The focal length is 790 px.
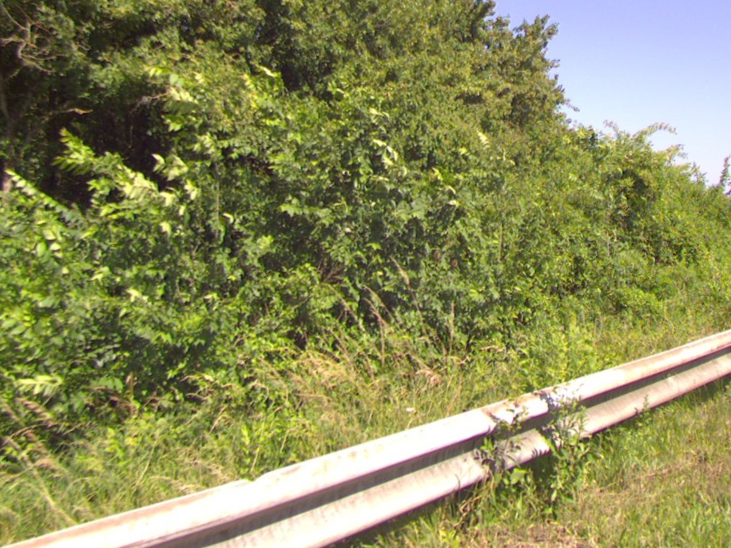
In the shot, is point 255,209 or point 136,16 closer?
point 255,209

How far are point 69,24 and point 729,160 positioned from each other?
64.3 ft

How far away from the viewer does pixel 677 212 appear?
16652 millimetres

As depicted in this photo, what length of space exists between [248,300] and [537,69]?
53.5ft

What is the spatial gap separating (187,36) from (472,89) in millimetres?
9091

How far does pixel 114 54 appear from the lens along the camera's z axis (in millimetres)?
7205

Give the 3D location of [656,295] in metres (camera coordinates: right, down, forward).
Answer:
(4.27, 0.30, 11.59)

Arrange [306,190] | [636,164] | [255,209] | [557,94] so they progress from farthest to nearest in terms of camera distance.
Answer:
[557,94] → [636,164] → [255,209] → [306,190]

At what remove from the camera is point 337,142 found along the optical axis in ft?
22.8

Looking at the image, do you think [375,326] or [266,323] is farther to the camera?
[375,326]

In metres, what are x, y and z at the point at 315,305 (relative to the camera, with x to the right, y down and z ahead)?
(-0.42, 0.25, 6.89)

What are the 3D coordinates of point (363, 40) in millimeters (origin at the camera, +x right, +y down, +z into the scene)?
(-29, -3538, 12245)

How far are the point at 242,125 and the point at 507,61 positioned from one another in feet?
49.2

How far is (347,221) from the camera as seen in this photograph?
716cm

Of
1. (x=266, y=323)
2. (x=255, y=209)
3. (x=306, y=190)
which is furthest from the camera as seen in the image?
(x=255, y=209)

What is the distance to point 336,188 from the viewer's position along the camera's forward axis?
7569mm

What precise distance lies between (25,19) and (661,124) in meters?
22.3

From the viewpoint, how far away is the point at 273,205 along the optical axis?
7.44 meters

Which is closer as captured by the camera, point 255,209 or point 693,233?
point 255,209

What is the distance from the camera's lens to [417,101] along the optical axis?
10014 millimetres

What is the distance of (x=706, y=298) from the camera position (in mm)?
11583

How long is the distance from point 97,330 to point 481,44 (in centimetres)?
1574

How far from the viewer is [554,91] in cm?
2181
